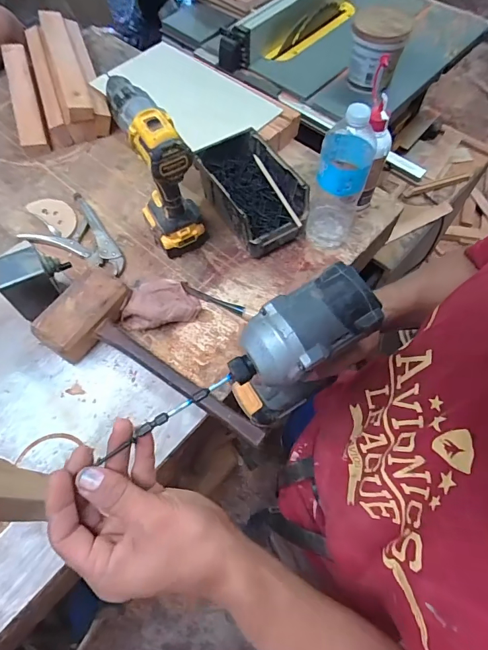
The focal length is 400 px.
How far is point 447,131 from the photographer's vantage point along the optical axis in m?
1.274

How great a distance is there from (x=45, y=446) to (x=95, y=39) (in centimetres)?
106.2

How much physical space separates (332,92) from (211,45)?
351 mm

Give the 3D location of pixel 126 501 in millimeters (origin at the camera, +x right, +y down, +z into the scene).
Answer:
(-76, 115, 257)

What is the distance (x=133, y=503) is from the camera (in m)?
0.255

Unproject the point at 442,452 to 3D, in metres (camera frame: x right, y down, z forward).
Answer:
(0.139, 0.090, 0.279)

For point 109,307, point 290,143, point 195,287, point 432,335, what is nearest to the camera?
point 432,335

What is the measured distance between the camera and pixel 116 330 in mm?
608

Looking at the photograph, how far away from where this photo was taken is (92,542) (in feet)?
0.841

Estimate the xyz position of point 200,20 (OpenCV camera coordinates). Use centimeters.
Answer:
(-11.7, -81.2, 105.6)

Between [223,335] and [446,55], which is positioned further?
[446,55]

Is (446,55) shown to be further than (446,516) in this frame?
Yes

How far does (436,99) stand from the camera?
2.216 metres

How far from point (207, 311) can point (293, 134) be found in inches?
19.44

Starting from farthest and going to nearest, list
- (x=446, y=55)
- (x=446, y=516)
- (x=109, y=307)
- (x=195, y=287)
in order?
(x=446, y=55) > (x=195, y=287) > (x=109, y=307) > (x=446, y=516)

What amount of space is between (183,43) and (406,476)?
1170mm

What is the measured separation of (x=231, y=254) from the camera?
2.427 feet

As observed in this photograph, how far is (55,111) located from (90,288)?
483 mm

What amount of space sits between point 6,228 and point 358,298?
750 millimetres

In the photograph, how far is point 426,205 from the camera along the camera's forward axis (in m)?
1.190

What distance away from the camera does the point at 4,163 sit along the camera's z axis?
851 mm

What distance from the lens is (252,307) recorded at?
672mm

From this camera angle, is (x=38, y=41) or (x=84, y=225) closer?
(x=84, y=225)
